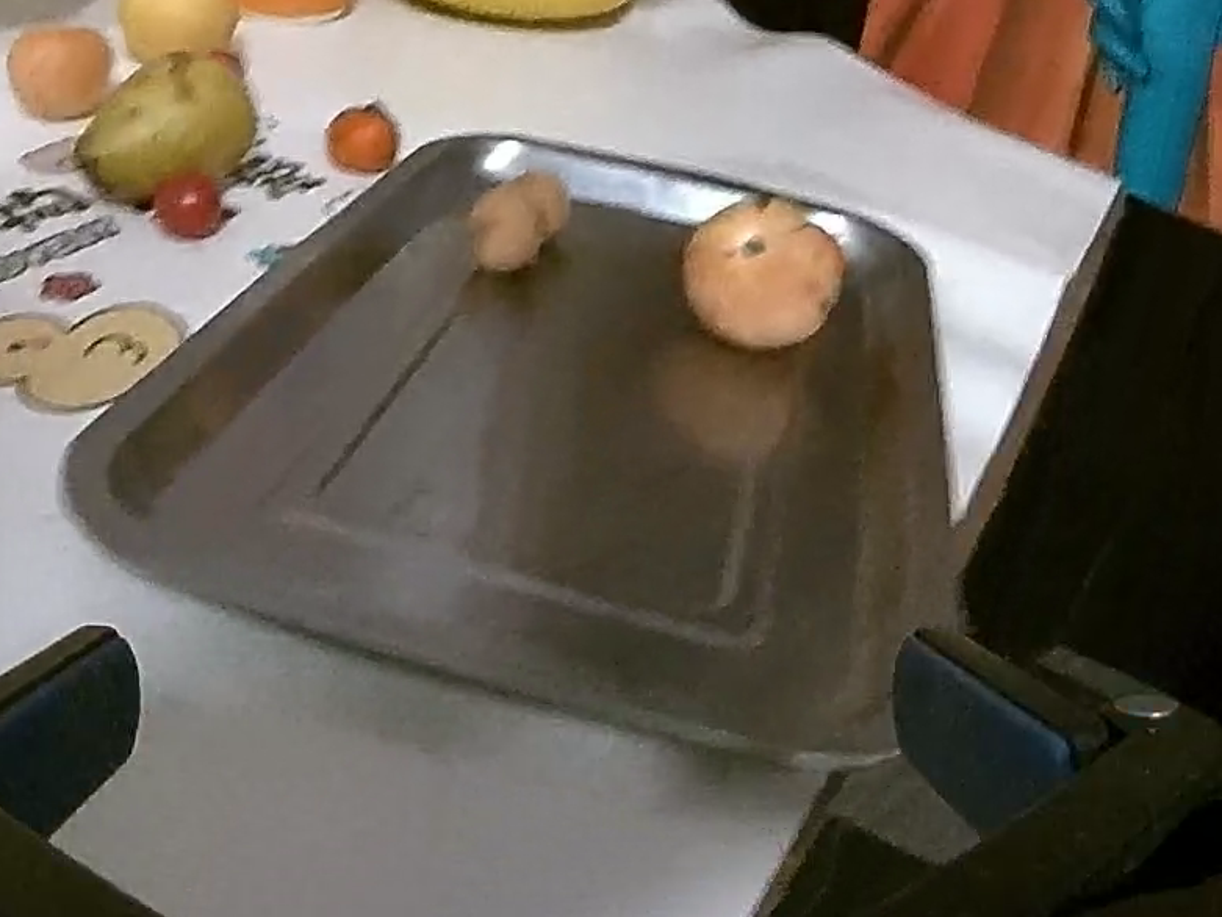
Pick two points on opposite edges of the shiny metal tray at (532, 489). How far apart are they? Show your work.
Actual span ~ 21.3 cm
Edge pixels: (203, 330), (950, 525)
Span in pixels = sqrt((950 - 203)**2 + (525 - 330)**2) = 772 px
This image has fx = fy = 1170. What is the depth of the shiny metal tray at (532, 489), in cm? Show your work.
Distance = focal length * actual span / span in pixels = 1170 * 21.3 / 772 = 32.3 cm
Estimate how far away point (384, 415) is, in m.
0.326
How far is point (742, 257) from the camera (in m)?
0.365
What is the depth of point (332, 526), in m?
0.281
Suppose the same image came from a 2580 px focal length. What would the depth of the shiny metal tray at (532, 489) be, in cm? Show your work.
Distance = focal length * actual span / span in pixels = 2580 * 21.3 / 772 = 71.2 cm
